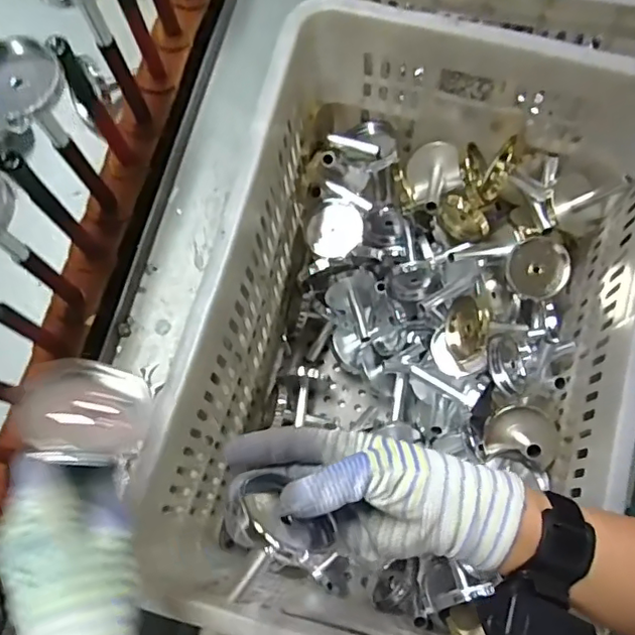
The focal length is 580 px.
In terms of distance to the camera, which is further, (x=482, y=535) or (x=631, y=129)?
(x=631, y=129)

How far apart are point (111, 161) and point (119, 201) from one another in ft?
0.132

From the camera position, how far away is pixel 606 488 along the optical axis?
394 millimetres

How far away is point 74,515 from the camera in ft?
1.000

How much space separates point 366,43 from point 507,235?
234mm

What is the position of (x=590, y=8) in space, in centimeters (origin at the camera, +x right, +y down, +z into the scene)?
(23.6, -25.9, 53.9)

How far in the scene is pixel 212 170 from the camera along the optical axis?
24.88 inches

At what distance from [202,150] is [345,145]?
148mm

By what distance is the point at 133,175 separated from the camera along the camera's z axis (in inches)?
23.89

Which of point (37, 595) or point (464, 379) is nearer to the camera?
point (37, 595)

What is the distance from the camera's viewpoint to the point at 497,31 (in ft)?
1.746

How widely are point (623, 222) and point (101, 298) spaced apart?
486 mm

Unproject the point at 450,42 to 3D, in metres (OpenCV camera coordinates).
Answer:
(0.117, -0.232, 0.546)

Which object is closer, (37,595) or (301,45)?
(37,595)

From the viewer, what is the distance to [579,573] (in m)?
0.324

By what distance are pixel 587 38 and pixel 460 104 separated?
4.75 inches

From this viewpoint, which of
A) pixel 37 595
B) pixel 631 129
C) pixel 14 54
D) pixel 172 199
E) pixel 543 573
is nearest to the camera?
pixel 37 595

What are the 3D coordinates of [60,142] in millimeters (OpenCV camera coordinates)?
(-207, -135, 510)

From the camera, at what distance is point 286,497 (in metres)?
0.328

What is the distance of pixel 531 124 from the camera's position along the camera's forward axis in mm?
611

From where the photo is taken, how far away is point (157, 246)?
23.97 inches

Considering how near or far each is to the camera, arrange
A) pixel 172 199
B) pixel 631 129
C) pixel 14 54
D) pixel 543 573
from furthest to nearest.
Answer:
pixel 172 199 → pixel 631 129 → pixel 14 54 → pixel 543 573

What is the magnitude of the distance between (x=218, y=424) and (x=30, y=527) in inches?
9.88
